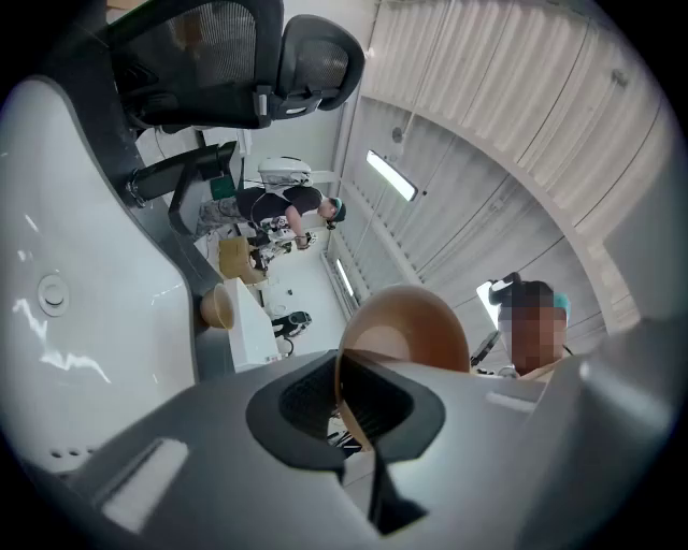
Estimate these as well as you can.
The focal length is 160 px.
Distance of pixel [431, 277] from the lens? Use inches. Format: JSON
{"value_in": 85.1}
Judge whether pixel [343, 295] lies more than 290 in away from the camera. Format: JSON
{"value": false}
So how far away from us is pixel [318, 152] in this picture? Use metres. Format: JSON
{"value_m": 2.999}
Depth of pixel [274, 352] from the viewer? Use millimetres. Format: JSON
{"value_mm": 1790}
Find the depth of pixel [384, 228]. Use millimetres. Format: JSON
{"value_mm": 2876}
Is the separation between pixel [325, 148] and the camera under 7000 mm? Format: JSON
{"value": true}
